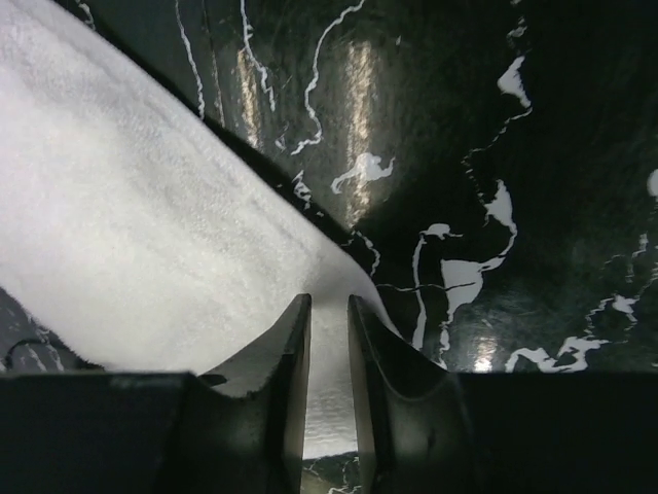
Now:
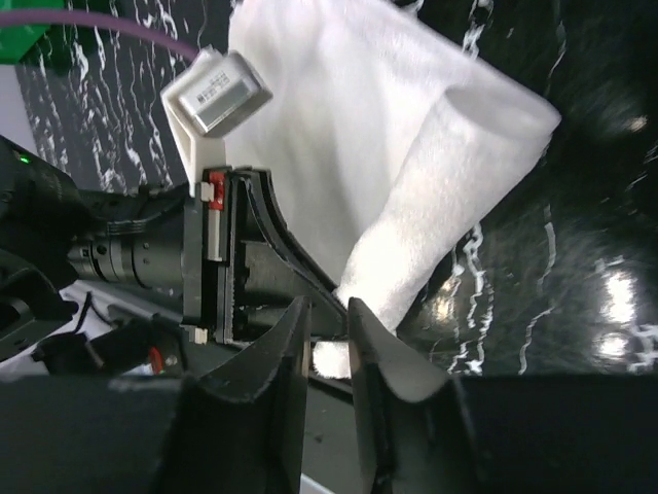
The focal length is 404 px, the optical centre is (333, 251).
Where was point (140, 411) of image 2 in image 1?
on the gripper
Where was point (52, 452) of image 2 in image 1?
on the gripper
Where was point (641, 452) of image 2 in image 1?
on the gripper
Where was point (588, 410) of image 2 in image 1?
on the gripper
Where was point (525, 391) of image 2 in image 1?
on the gripper
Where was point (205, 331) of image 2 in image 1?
out of view
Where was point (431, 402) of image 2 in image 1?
on the gripper
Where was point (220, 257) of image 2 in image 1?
out of view
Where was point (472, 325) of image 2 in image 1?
out of view
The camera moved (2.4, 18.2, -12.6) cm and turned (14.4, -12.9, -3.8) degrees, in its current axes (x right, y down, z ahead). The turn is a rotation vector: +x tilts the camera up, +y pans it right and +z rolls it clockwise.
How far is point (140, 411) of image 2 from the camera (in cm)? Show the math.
Same point in image 1: it moves with the camera, so can't triangulate
Estimated depth ≈ 3.3 cm
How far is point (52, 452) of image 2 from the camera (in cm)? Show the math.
Same point in image 1: it moves with the camera, so can't triangulate
Estimated depth ≈ 3.0 cm
